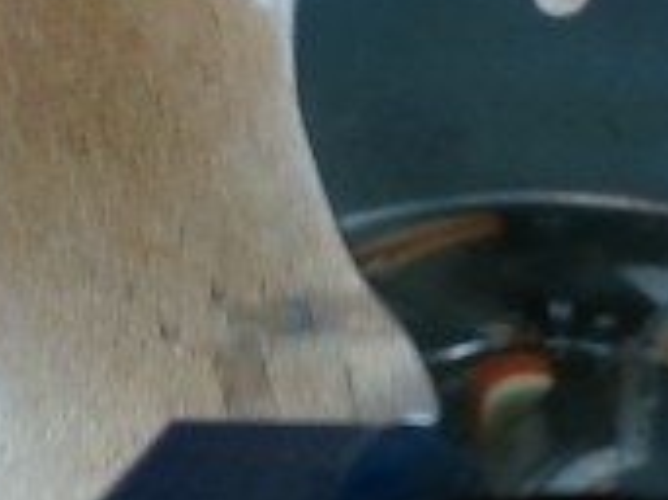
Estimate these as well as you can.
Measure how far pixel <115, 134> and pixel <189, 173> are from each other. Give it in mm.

17 millimeters.

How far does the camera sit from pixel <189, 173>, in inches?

10.5 inches.

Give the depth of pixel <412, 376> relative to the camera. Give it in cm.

27.6 centimeters.

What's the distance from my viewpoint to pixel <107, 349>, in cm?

26.7 centimeters.

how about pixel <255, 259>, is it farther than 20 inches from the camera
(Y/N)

N.

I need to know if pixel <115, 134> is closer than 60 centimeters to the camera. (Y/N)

Y.

